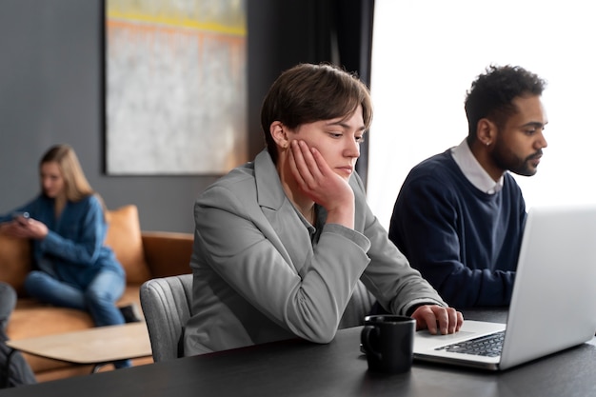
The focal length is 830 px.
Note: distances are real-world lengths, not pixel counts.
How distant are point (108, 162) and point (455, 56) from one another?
2156mm

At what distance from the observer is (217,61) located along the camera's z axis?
17.9 feet

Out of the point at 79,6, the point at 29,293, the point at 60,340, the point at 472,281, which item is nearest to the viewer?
the point at 472,281

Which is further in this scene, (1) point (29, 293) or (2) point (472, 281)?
(1) point (29, 293)

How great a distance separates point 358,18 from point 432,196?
3.39m

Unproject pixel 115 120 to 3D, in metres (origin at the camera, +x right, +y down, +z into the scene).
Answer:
(-1.10, -0.47, 5.05)

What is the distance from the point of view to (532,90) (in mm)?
2494

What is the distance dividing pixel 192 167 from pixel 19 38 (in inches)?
51.8

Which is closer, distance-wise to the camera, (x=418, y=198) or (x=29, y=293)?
(x=418, y=198)

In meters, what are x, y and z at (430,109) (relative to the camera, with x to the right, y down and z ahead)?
(0.79, -0.53, 4.99)

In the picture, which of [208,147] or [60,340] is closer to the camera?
[60,340]

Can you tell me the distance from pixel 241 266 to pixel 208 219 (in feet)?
0.48

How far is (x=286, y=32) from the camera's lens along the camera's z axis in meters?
5.78

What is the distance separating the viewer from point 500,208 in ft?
8.17

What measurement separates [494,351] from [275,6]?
4.65 metres

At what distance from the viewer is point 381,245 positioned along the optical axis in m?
1.94

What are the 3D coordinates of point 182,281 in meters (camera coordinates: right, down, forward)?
(-0.25, 0.18, 1.80)

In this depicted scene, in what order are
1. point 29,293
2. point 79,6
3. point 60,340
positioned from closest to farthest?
1. point 60,340
2. point 29,293
3. point 79,6

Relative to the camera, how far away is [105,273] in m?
4.25

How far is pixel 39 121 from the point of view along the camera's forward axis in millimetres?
4801

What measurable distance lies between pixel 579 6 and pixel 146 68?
2.55m

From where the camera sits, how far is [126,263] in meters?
4.68

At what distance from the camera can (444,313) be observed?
1612 millimetres
